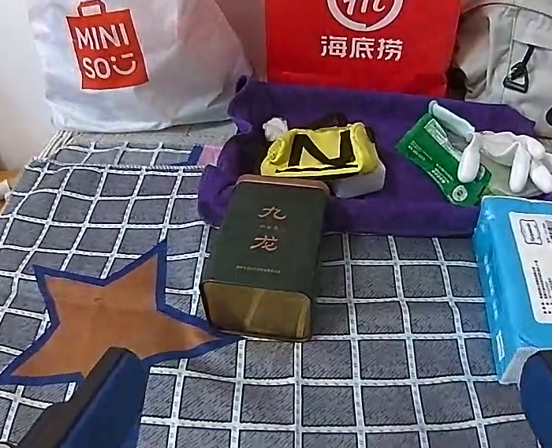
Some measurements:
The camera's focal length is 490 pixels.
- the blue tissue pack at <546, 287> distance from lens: 31.8 cm
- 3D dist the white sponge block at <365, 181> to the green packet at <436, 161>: 9.1 cm
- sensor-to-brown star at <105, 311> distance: 37.9 cm
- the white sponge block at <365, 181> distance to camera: 45.8 cm
